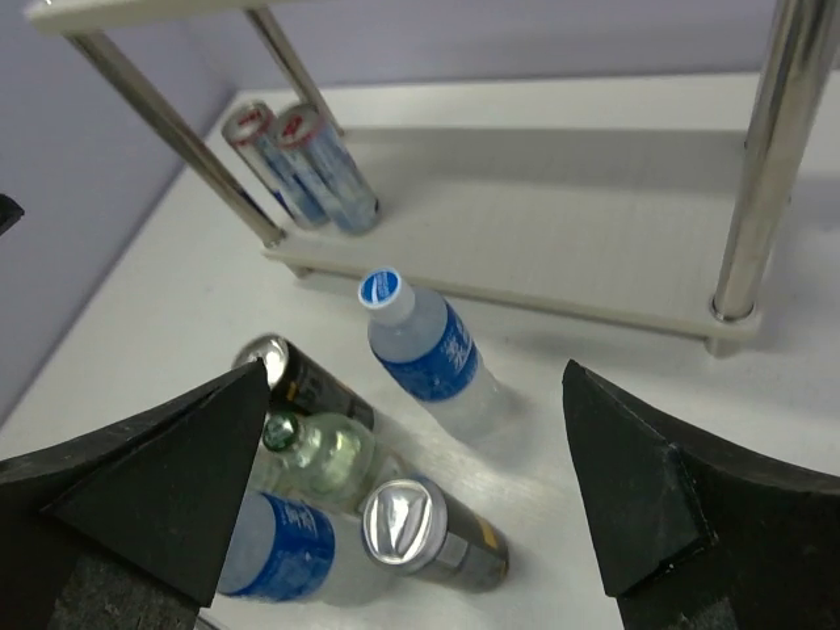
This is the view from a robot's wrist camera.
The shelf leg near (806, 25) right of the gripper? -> Yes
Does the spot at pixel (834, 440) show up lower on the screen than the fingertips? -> Yes
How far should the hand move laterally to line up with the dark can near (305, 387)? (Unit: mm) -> Left 93 mm
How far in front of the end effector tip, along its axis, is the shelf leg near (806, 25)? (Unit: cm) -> Around 13.7 cm
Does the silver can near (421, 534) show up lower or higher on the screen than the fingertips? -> Lower
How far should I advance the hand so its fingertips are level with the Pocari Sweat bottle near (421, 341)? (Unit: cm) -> Around 11.2 cm
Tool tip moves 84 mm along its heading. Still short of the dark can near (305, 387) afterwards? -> Yes
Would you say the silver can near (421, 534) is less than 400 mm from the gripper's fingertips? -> Yes
